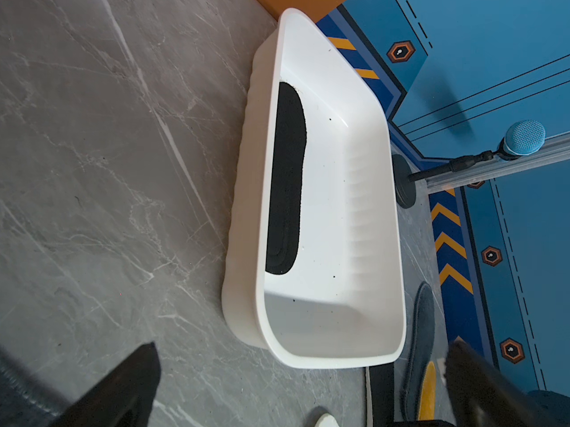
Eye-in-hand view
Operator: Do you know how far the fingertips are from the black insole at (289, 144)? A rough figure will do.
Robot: 29 centimeters
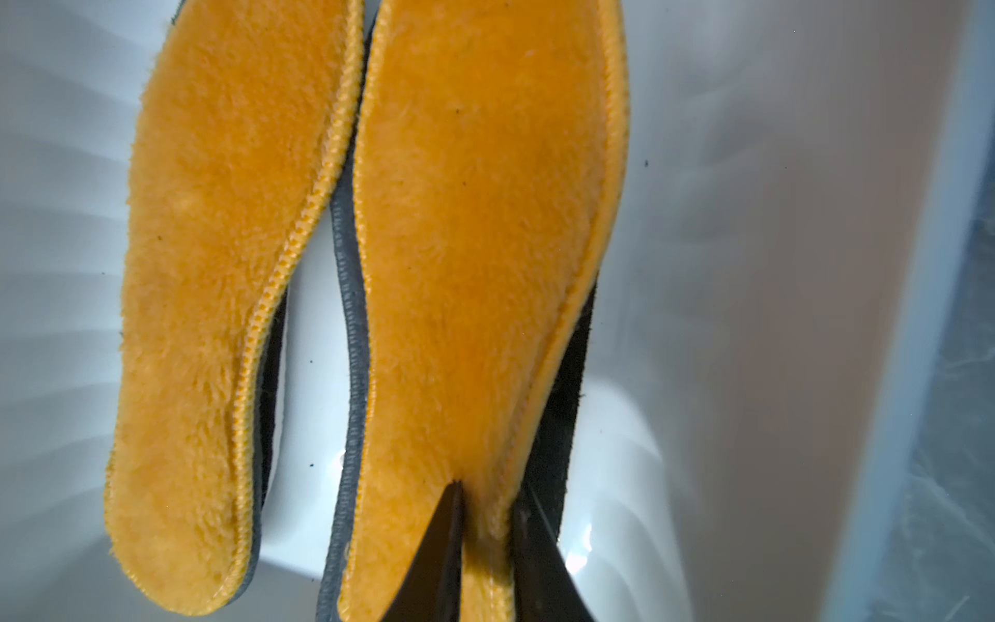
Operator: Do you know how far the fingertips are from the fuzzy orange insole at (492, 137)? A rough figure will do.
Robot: 9 centimeters
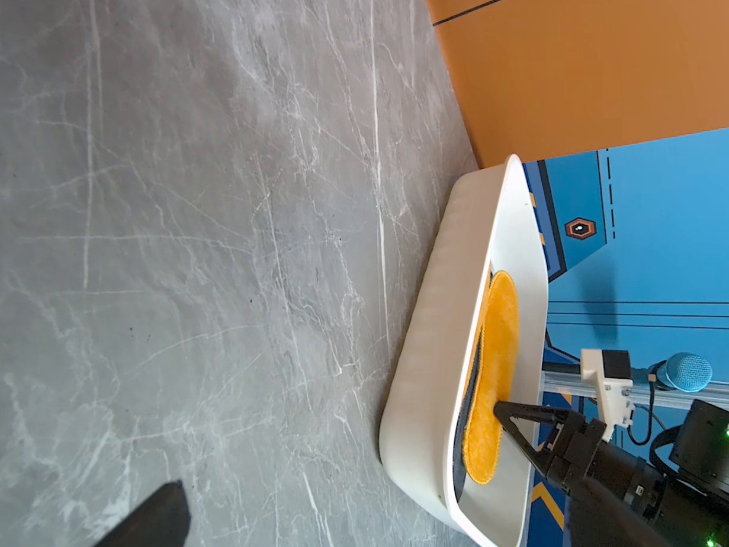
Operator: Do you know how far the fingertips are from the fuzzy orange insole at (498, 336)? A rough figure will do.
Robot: 39 centimeters
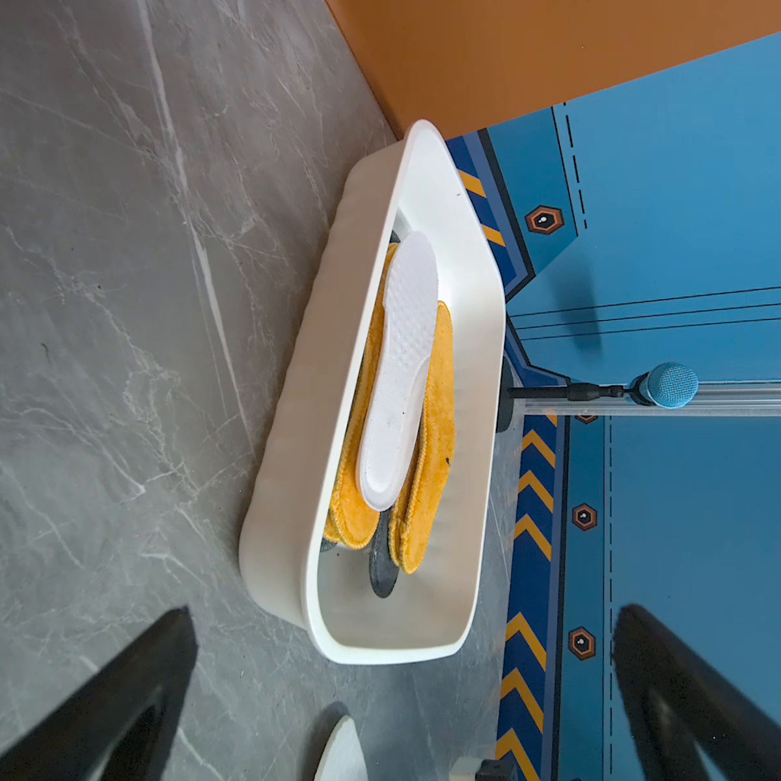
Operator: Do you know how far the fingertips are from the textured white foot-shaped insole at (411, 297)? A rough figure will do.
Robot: 28 centimeters
